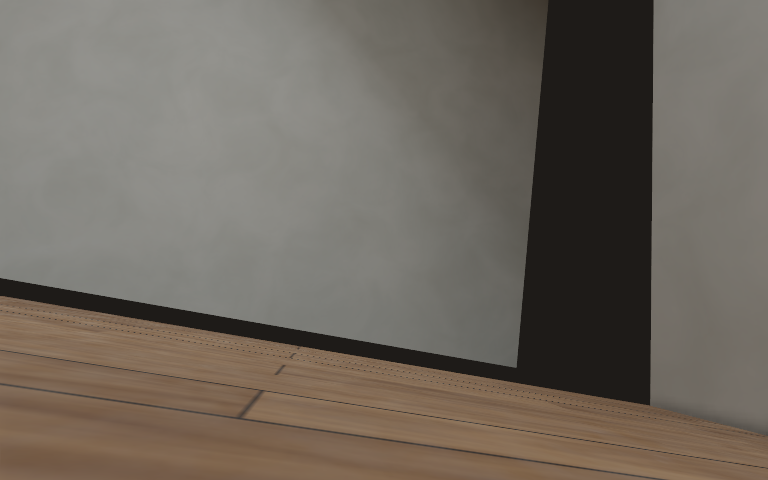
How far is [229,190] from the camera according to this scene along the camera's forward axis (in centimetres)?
215.9

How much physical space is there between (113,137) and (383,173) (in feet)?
4.995

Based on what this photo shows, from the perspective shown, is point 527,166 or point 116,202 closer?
point 116,202

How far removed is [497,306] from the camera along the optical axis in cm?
226.9

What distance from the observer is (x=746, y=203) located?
883 mm

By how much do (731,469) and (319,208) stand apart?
79.99 inches

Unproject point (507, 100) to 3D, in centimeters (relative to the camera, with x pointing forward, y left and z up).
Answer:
(257.9, -83.5, 94.3)

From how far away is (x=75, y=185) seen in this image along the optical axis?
2036 millimetres

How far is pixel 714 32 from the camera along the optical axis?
3.485 ft

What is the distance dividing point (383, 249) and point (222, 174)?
1013 millimetres

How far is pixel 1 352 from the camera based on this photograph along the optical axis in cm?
30.2

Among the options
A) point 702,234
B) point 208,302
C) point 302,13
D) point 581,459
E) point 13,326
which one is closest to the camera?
point 581,459

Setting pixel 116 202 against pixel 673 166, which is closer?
pixel 673 166

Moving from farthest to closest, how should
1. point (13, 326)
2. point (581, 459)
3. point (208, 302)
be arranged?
point (208, 302) → point (13, 326) → point (581, 459)

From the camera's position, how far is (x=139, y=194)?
207.8 centimetres

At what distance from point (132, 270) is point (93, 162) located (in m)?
0.643

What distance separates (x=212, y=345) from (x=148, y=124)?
2056mm

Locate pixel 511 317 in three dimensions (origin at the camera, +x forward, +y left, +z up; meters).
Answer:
(2.268, -0.758, -0.461)

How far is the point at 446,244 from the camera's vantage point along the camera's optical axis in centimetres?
229.8

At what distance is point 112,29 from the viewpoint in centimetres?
224.5

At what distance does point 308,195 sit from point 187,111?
2.798 feet

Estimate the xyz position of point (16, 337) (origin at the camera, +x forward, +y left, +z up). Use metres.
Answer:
(0.377, 0.363, -0.096)
